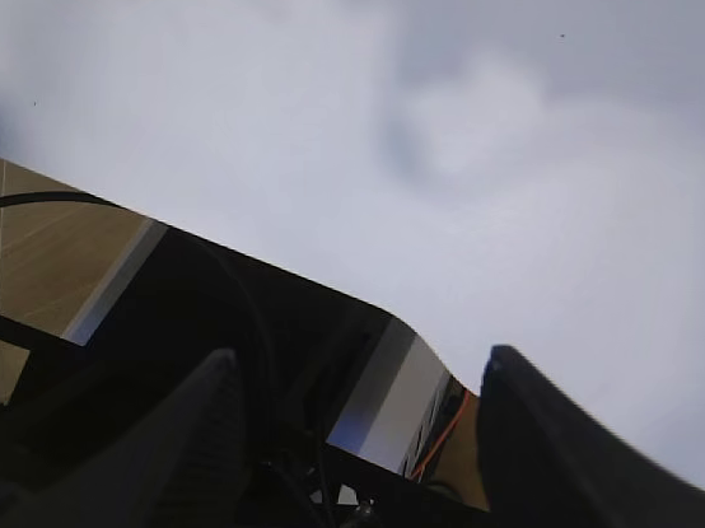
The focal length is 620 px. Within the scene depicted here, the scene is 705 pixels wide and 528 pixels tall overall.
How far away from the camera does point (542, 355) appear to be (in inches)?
10.56

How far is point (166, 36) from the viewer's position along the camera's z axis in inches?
10.33

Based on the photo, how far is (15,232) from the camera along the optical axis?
1.38m

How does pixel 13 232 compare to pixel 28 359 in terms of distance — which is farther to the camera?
pixel 13 232

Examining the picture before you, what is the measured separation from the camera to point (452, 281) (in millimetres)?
268

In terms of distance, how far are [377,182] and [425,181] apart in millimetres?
21

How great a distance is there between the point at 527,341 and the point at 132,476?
215 millimetres

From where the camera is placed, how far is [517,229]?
0.25 metres

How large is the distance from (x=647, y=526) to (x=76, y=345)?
52.5 cm

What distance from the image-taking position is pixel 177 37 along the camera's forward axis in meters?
0.26

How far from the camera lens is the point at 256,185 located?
0.906ft

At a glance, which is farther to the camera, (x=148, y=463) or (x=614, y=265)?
(x=614, y=265)

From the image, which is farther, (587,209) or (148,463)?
(587,209)

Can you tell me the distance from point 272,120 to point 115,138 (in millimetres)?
79

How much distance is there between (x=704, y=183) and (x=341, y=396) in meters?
0.43

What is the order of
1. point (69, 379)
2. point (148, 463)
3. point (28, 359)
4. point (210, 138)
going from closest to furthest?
point (148, 463), point (210, 138), point (69, 379), point (28, 359)

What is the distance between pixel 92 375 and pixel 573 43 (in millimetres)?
381

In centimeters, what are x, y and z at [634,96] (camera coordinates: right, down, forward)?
(10.1, -6.0, 22.1)

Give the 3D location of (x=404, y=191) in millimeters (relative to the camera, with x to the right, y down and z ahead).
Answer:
(22, -30, 259)

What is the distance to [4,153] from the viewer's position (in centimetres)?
30.6

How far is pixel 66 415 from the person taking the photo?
0.41 metres

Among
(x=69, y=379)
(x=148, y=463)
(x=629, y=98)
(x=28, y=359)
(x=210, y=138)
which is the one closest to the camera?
(x=148, y=463)

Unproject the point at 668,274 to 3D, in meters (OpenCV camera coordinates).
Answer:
(0.122, 0.004, 0.241)
